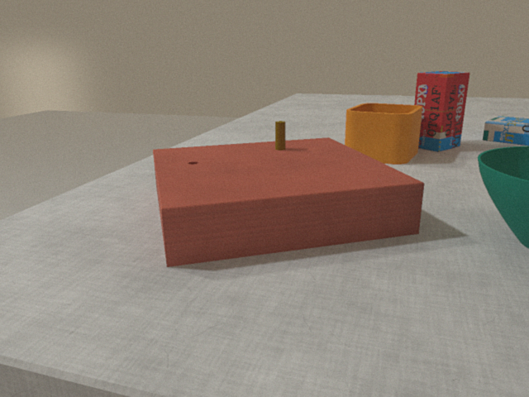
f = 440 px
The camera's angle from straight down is 71°.
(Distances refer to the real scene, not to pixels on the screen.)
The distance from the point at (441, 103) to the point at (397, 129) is 7.9 centimeters.
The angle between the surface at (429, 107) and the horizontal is 90°.
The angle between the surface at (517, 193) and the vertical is 22°.
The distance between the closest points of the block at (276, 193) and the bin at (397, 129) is 5.7 centimeters.
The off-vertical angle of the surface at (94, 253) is 90°.
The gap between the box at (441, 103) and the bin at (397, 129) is 1.1 centimeters.
